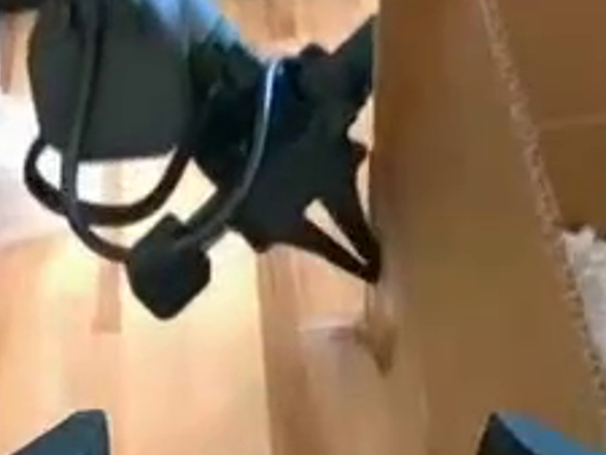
Prompt: Give me the depth of the surface at [41, 278].
[a] 0.25 metres
[b] 0.38 metres
[c] 0.91 metres
[d] 0.59 metres
Response: [d] 0.59 metres

Prompt: Where along the depth axis is the surface at [224, 71], counting from the camera?
[a] 0.61 metres
[b] 0.33 metres
[c] 0.18 metres
[d] 0.10 metres
Response: [b] 0.33 metres

Prompt: What's the depth of the surface at [106, 106] in this frame?
[a] 0.04 metres
[b] 0.17 metres
[c] 0.32 metres
[d] 0.09 metres
Response: [c] 0.32 metres

